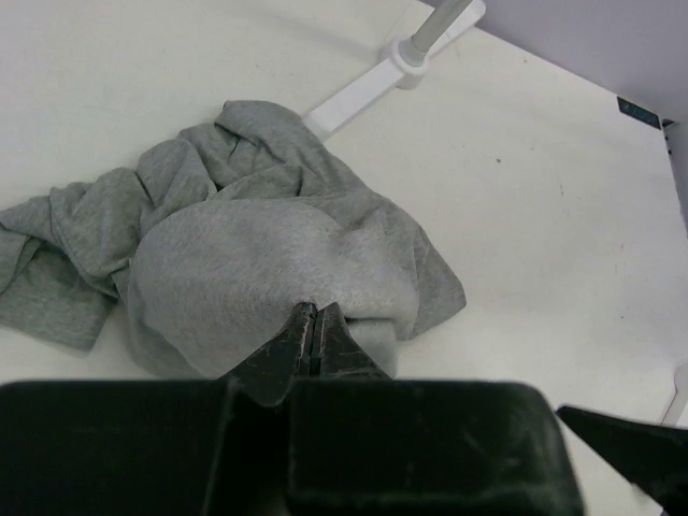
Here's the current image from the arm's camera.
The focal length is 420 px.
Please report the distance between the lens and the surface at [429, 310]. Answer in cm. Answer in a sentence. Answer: From where the picture was taken, the surface at [429, 310] is about 39.9cm away.
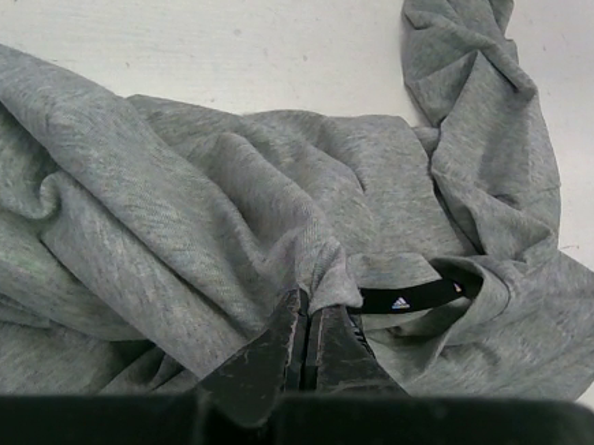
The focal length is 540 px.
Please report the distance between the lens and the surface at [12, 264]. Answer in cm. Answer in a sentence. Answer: From where the picture was taken, the surface at [12, 264] is about 18.7cm away.
